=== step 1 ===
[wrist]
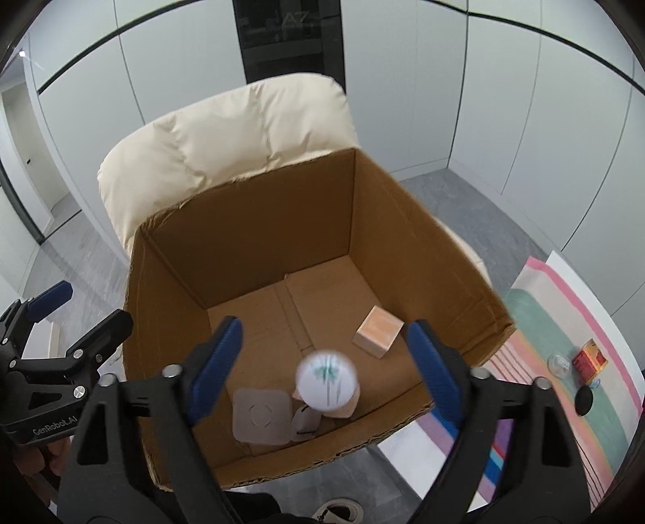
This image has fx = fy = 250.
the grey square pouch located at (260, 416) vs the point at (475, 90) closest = The grey square pouch located at (260, 416)
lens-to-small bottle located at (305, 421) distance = 0.261 m
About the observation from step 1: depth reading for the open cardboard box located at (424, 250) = 0.247 m
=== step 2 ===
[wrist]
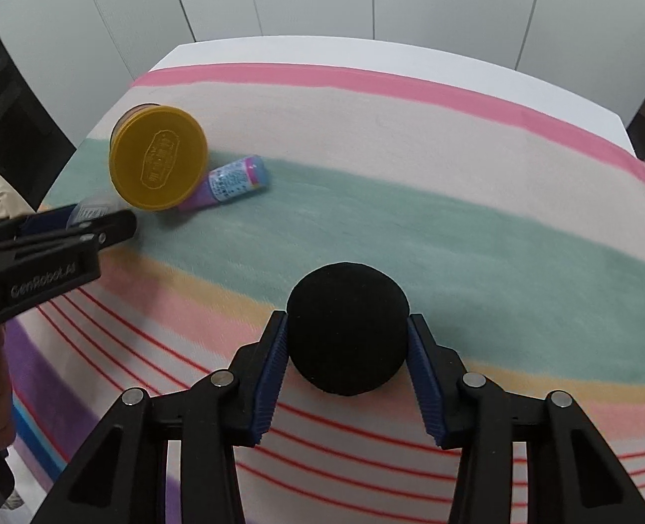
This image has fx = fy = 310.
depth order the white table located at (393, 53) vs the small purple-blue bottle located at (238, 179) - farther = The white table
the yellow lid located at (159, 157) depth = 0.137 m
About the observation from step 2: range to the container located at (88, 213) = 0.163 m
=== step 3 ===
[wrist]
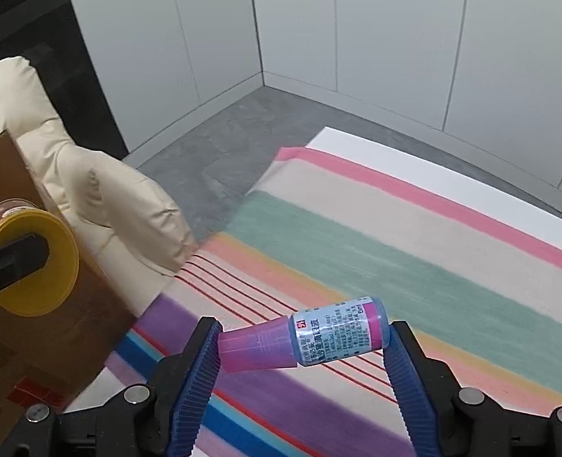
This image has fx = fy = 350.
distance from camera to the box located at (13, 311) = 0.141 m
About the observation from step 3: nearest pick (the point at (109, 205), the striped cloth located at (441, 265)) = The striped cloth located at (441, 265)
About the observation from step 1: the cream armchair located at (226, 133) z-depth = 0.389 m
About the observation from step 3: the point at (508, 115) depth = 0.905 m
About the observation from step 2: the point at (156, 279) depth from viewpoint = 0.160 m
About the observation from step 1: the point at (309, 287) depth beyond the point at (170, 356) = 0.201 m
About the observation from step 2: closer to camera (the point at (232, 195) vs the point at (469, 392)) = The point at (469, 392)
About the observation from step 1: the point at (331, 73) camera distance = 0.747 m
